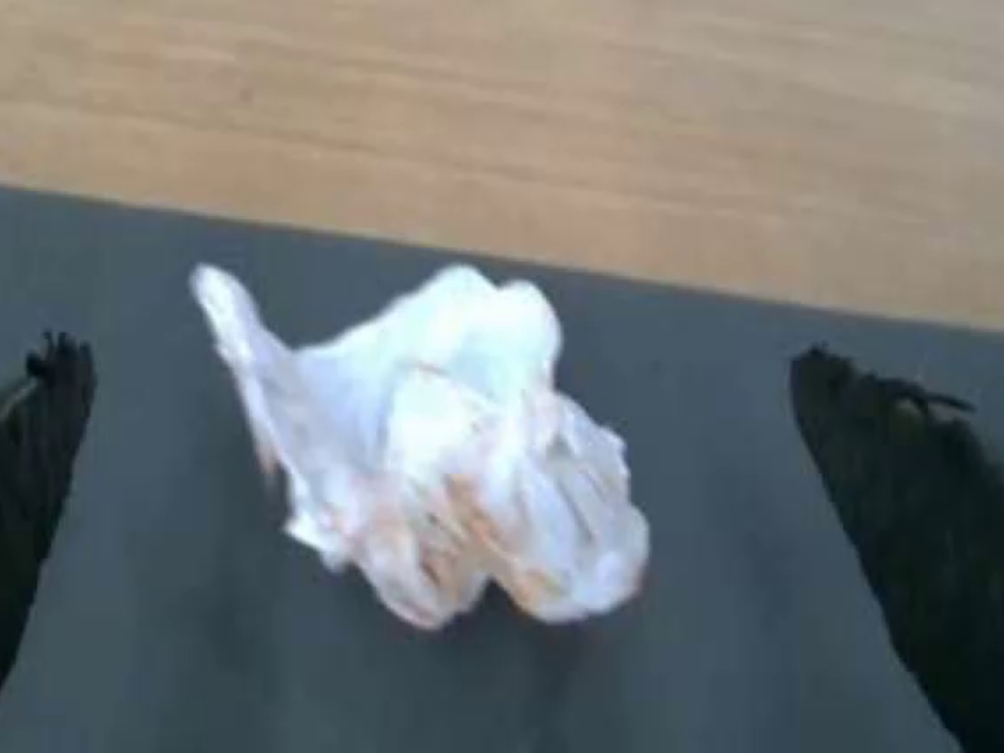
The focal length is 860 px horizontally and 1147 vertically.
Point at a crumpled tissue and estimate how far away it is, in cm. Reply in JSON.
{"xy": [432, 462], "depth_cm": 16.0}
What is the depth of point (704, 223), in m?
0.247
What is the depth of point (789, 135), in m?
0.277
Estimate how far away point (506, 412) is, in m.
0.168
